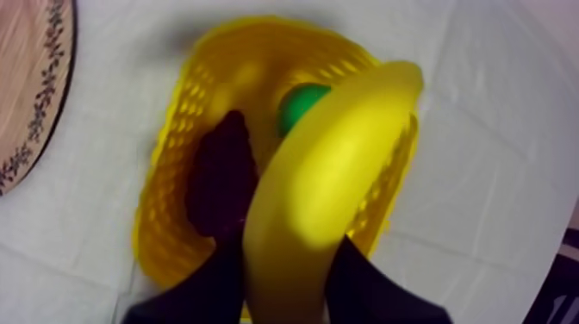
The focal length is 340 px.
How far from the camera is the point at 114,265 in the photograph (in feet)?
0.98

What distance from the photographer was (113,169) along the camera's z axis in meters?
0.29

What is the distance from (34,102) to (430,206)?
0.45 meters

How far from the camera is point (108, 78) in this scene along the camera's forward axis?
0.27 metres

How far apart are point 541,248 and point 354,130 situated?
604 millimetres

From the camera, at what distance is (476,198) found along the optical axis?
40.7cm

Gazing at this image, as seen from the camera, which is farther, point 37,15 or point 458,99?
point 458,99

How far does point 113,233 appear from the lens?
29.4 cm

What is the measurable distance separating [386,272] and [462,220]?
0.13m

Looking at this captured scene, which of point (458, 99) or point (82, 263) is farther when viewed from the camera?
point (458, 99)

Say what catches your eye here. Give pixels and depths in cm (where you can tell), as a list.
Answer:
- green pear (301, 104)
- basket (177, 164): 25.7 cm
- banana (336, 190): 9.0 cm

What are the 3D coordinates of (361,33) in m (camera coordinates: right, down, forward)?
(0.065, -0.135, 0.325)

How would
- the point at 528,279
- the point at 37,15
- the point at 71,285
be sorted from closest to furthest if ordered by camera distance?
the point at 37,15 → the point at 71,285 → the point at 528,279

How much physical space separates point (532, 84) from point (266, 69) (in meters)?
0.40

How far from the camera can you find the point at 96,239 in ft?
0.95

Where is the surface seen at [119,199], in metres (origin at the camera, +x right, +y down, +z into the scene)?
(-0.174, 0.035, 0.291)

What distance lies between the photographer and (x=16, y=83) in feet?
0.79

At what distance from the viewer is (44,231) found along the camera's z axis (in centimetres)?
27.2
